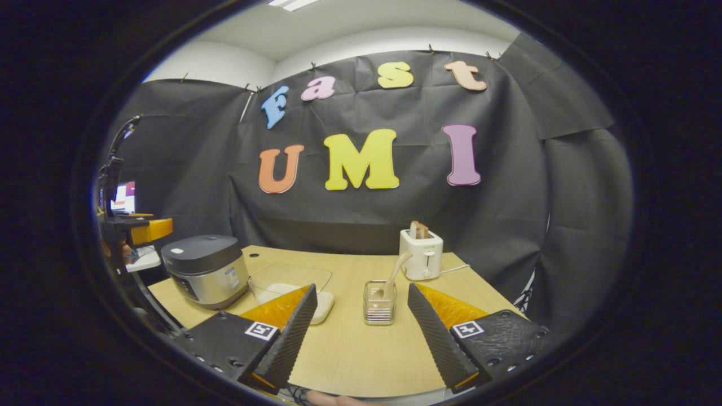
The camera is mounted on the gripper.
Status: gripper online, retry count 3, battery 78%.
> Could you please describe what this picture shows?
A fisheye view shows a two-jawed gripper facing a wooden table with a rice cooker, a toaster holding bread and a wire basket, in front of black cloth hung with colourful letters spelling "Fast UMI".
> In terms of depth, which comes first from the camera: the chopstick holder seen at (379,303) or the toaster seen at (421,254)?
The chopstick holder.
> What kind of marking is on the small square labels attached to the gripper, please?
Black-and-white square marker patterns
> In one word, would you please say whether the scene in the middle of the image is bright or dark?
Bright
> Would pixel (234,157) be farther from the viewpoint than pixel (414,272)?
Yes.
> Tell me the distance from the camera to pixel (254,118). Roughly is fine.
Approximately 970 mm.
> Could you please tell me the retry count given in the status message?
The retry count is 3.
